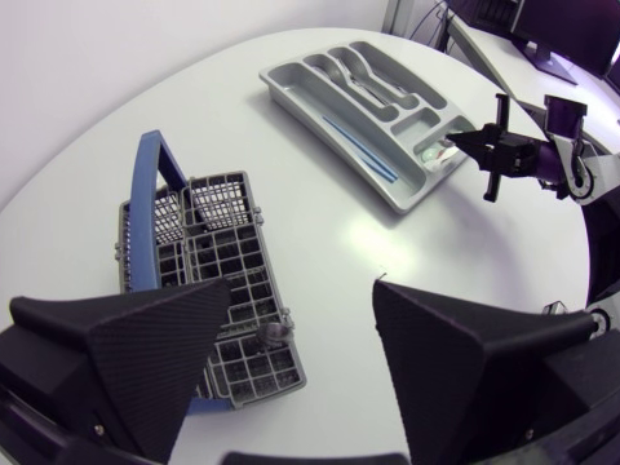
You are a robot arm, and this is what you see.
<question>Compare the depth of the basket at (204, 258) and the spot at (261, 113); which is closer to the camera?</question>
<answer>Looks like the basket at (204, 258).</answer>
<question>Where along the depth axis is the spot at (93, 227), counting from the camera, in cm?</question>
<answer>That's 38.1 cm.</answer>
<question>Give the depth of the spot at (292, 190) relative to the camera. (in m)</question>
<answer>Depth: 0.431 m.</answer>
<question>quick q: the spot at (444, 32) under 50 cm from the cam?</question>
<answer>no</answer>
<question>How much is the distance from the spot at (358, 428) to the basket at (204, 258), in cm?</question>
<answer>Around 26.3 cm.</answer>
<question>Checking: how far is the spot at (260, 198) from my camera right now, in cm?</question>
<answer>Its depth is about 42.2 cm.</answer>
